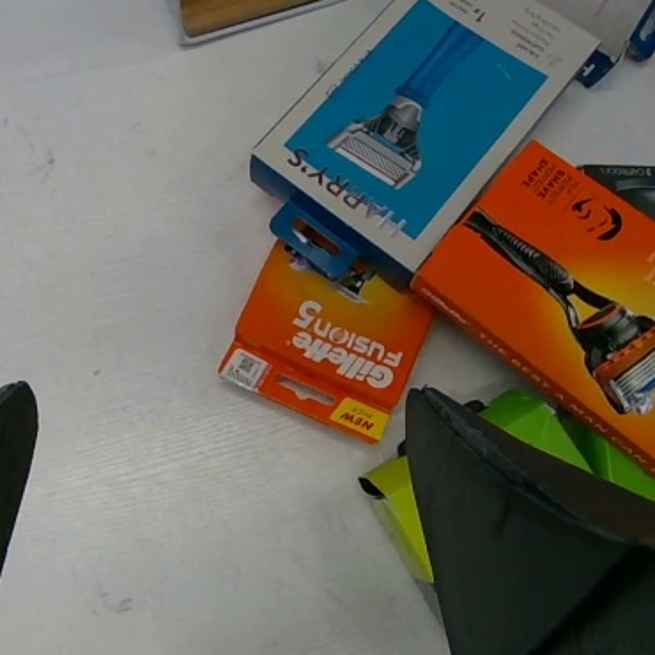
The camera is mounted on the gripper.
Which side of the orange pack @ (645, 337), right or left in the camera view, faces away from the blue-and-white pack @ (409, 124)?
Right.
To make the blue-and-white pack @ (409, 124)'s bounding box enclose the orange pack @ (645, 337) as well, do you extend it on the right or left side?
Right.
